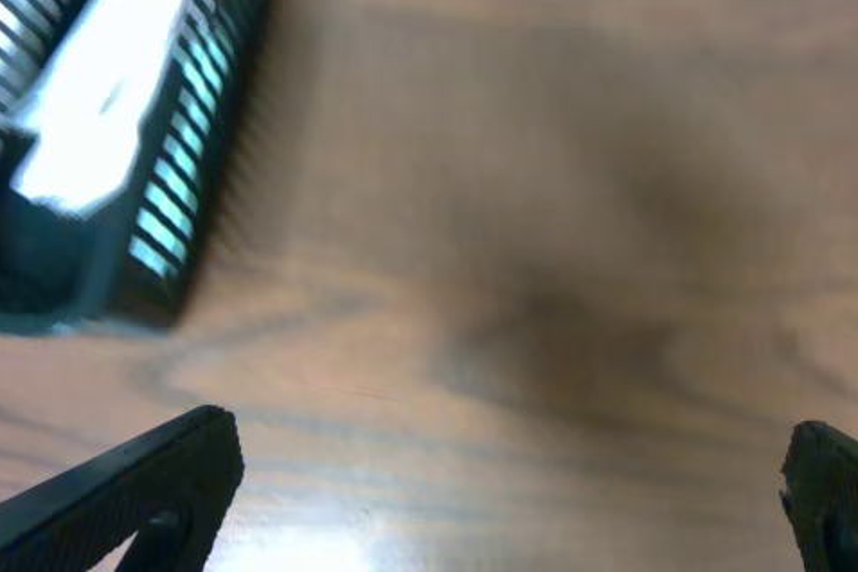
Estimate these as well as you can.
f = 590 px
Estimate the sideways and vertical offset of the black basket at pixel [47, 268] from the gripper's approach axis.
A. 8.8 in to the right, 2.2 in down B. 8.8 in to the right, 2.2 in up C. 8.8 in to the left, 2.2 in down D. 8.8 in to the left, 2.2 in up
C.
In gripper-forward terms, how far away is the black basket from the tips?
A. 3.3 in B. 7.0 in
B.
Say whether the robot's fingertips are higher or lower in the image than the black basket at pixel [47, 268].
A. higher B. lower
B.
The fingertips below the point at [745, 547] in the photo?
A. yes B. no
B.
